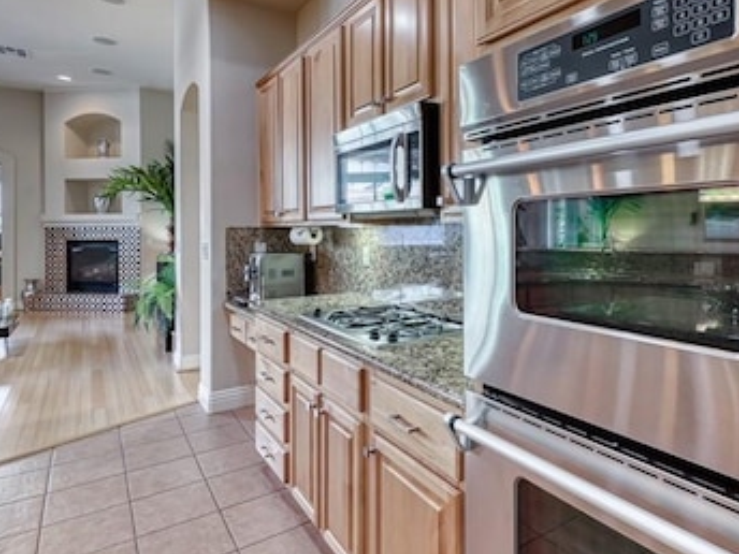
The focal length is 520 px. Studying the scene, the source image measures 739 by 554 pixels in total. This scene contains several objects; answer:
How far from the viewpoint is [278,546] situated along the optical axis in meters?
2.27

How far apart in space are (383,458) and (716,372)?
109 cm

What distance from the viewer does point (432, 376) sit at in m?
1.36

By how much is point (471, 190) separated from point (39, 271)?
29.7 feet

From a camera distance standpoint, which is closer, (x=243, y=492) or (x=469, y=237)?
(x=469, y=237)

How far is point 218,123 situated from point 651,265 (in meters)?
3.40

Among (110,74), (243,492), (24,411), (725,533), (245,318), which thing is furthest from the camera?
(110,74)

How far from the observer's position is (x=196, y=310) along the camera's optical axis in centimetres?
464

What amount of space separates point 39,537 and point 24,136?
785 cm

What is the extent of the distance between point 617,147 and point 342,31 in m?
1.95

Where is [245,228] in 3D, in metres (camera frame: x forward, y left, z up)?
(3.81, 0.85, 0.37)

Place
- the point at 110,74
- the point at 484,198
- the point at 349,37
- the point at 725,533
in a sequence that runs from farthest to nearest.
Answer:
the point at 110,74, the point at 349,37, the point at 484,198, the point at 725,533

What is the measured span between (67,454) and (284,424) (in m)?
1.67

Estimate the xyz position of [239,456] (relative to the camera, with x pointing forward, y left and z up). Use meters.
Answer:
(3.15, 0.70, -0.99)

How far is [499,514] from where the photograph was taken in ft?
3.65

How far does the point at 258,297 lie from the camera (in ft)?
11.2

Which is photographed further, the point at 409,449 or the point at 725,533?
the point at 409,449

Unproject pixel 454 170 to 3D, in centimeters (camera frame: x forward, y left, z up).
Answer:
(112, -20, 24)

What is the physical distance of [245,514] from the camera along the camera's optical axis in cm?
253

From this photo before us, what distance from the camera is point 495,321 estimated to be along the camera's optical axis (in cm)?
108

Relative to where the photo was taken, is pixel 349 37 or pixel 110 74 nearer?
pixel 349 37

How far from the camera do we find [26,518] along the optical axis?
8.66 ft

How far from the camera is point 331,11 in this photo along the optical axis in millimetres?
3308
